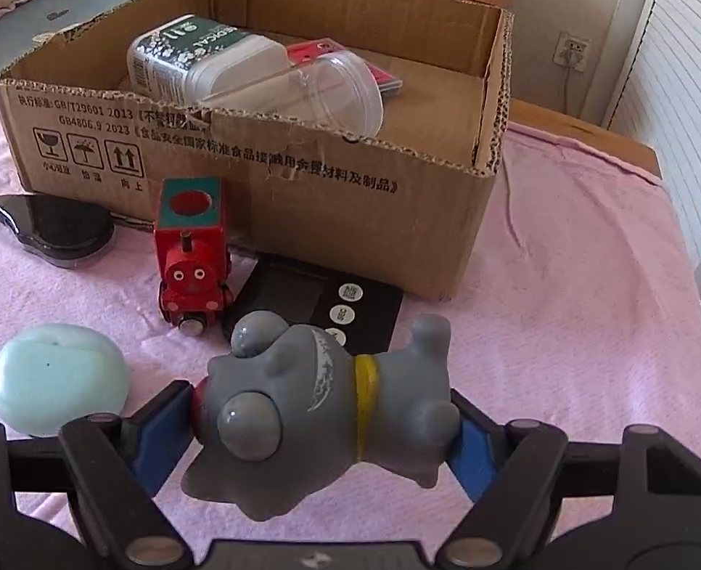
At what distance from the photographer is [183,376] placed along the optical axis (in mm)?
213

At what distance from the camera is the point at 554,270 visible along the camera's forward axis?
27.8 centimetres

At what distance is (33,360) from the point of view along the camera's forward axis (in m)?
0.183

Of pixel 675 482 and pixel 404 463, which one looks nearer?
pixel 675 482

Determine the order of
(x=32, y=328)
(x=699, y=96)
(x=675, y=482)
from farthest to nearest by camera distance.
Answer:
(x=699, y=96) > (x=32, y=328) > (x=675, y=482)

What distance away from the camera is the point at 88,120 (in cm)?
22.2

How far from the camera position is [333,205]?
224 mm

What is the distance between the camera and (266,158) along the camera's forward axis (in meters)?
0.215

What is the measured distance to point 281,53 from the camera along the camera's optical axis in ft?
0.967

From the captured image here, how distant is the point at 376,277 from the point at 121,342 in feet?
0.387

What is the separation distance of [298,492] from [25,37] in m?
0.791

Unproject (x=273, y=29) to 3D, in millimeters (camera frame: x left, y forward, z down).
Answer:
(63, 419, -216)

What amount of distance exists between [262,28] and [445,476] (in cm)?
38.4

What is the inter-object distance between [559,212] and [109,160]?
257mm

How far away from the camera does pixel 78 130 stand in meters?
0.228

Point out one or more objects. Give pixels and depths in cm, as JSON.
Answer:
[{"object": "red toy train", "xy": [191, 258], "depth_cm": 19.8}, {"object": "grey toy dog", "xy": [327, 411], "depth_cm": 12.2}]

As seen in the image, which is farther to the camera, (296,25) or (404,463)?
(296,25)

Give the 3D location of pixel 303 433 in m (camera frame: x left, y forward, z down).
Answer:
(0.010, 0.119, 0.034)
